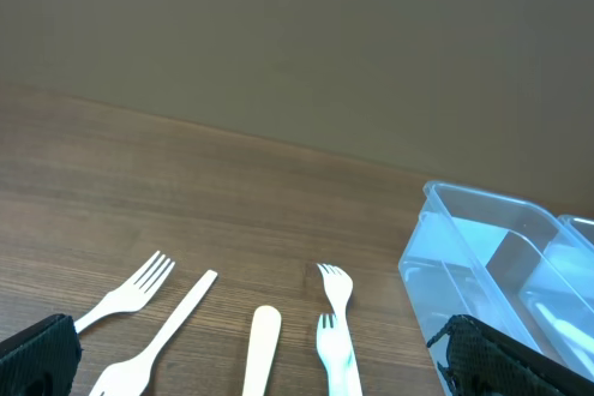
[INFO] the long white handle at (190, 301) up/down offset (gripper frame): down by 14.1 centimeters
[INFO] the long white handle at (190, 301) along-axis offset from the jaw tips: 17.3 centimeters
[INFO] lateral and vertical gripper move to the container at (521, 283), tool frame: right by 26.9 centimeters, then down by 18.8 centimeters
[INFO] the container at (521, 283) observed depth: 40.4 centimeters
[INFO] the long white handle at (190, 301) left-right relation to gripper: left
